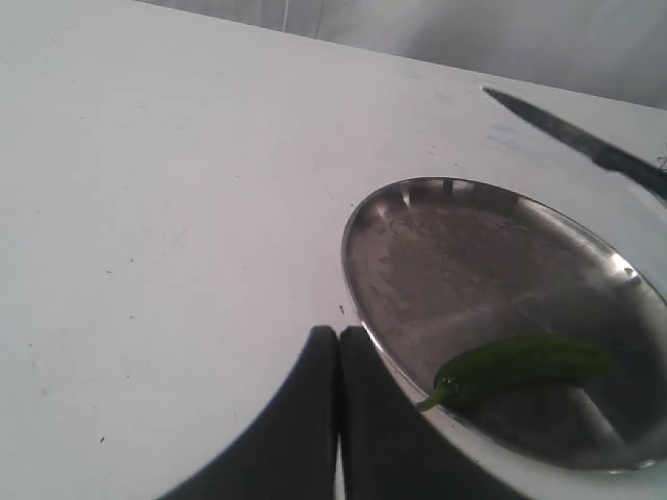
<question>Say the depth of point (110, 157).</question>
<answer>36.5 centimeters</answer>
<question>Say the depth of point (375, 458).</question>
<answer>6.8 centimeters</answer>
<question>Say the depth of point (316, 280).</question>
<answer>32.2 centimeters</answer>
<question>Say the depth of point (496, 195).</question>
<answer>45.8 centimeters</answer>
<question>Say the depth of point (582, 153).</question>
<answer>62.7 centimeters</answer>
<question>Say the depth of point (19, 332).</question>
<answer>24.1 centimeters</answer>
